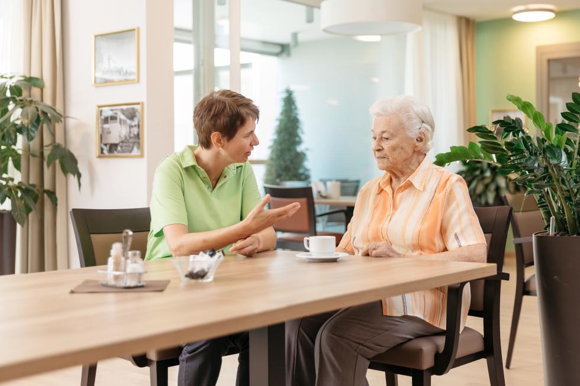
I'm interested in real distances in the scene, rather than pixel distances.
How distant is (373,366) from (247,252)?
0.52 m

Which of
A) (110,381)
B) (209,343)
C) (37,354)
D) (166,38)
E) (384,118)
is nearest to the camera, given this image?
(37,354)

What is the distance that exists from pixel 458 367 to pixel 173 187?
2.01 m

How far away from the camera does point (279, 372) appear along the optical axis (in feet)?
5.25

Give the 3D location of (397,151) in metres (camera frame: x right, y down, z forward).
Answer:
(0.37, -0.15, 2.39)

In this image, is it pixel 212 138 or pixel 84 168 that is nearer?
pixel 212 138

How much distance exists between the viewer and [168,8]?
15.1ft

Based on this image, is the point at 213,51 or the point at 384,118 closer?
the point at 384,118

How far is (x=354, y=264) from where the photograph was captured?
1.92 metres

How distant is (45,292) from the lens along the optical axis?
1.46 metres

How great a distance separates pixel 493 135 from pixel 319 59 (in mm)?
5619

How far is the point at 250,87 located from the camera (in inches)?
252

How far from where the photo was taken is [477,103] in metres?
8.30

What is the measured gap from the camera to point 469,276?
5.97 feet

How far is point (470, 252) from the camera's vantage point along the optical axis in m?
2.14

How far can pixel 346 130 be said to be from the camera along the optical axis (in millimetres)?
7805

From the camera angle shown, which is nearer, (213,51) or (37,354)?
(37,354)

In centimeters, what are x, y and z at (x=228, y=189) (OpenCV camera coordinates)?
(-22, -1, 246)

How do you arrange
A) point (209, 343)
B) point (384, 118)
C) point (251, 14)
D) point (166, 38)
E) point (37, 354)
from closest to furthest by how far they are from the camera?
point (37, 354) → point (209, 343) → point (384, 118) → point (166, 38) → point (251, 14)

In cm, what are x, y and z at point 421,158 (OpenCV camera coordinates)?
(47, -12, 244)

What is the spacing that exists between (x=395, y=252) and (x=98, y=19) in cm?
338

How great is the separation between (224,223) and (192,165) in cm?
23

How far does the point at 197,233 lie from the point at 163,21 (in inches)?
111
